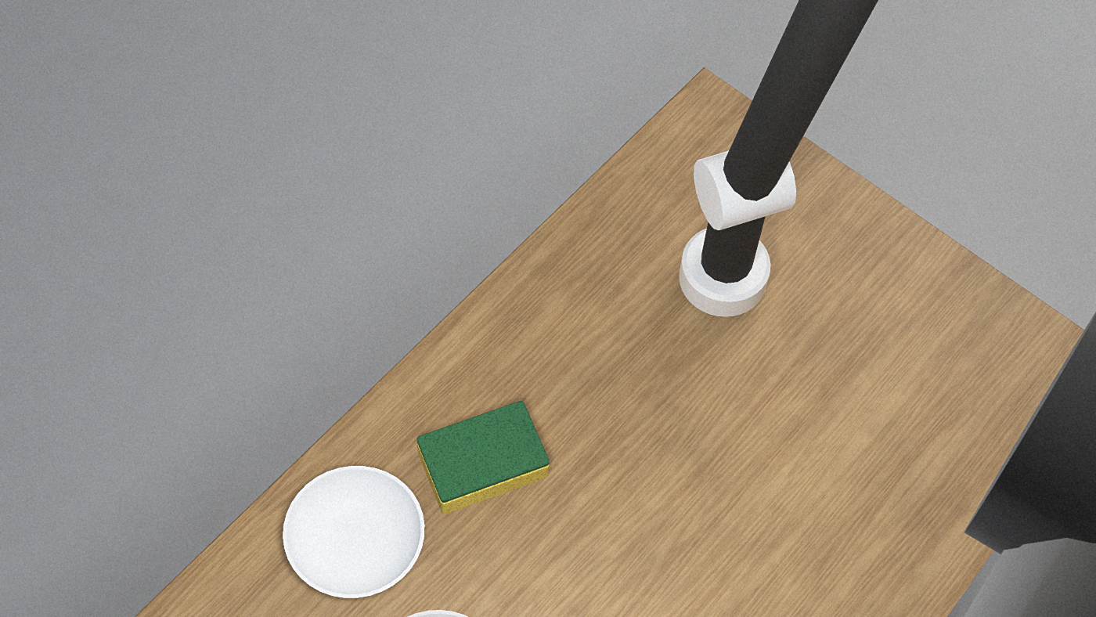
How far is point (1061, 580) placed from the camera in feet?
2.167

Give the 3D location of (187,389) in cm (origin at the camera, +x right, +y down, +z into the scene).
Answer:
(-47.0, 10.6, 226.2)

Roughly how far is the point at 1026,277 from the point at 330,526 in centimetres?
128.2

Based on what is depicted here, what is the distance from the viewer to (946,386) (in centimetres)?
151.9

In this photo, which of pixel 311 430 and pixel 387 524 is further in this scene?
pixel 311 430

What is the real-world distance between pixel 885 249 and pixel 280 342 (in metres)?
0.979

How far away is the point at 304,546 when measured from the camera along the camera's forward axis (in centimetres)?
141.9

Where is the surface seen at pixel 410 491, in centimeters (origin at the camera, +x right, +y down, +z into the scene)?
(-11.3, 15.0, 142.4)

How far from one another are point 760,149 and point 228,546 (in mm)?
541

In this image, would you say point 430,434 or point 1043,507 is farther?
point 430,434

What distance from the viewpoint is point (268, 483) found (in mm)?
2201

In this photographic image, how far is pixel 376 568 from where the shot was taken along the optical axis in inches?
55.85

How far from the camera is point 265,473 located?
220.8cm

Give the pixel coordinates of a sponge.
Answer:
(483, 456)

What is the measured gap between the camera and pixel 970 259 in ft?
5.194

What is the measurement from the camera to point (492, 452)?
144.2 centimetres

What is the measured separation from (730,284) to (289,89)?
1.152 m

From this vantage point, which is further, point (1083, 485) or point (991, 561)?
point (991, 561)
